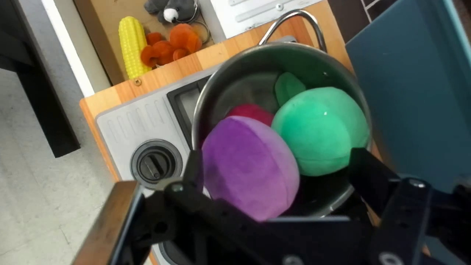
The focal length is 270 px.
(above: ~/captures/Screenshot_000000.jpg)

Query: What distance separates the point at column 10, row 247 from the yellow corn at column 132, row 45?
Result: approx. 885 millimeters
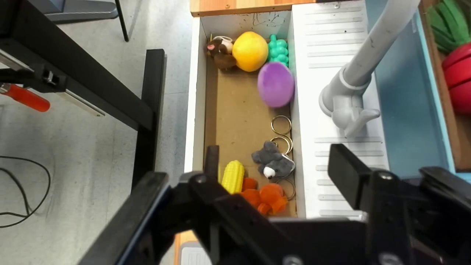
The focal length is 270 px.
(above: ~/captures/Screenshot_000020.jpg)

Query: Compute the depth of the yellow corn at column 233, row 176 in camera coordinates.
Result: approx. 420 millimeters
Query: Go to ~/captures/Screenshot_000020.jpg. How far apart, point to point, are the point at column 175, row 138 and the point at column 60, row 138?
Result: approx. 500 millimeters
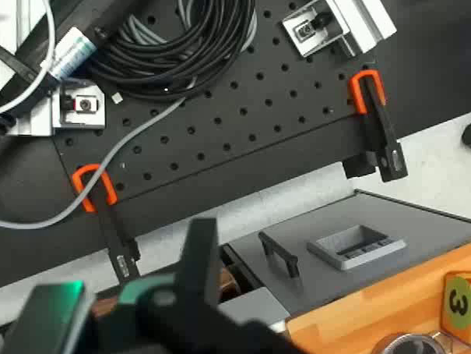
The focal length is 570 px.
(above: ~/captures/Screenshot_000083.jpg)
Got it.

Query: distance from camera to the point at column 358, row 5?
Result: approx. 527 millimeters
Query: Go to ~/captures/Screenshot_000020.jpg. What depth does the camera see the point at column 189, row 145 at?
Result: approx. 401 millimeters
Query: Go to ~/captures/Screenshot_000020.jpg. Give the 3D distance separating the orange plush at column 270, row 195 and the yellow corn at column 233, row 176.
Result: approx. 66 millimeters
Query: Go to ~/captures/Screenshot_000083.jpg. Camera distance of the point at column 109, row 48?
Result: approx. 496 millimeters
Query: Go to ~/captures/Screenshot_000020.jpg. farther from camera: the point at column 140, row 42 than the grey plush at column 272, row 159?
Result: yep
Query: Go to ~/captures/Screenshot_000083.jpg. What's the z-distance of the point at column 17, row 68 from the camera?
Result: approx. 465 millimeters
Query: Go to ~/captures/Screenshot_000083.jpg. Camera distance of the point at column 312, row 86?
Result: approx. 558 millimeters
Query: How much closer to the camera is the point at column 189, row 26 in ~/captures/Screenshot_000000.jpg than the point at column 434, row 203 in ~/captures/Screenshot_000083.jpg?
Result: 1005 millimeters
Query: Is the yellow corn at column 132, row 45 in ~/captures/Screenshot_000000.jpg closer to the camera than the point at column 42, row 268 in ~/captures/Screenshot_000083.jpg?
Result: yep
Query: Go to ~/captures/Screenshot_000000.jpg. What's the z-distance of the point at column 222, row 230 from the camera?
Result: approx. 81 millimeters
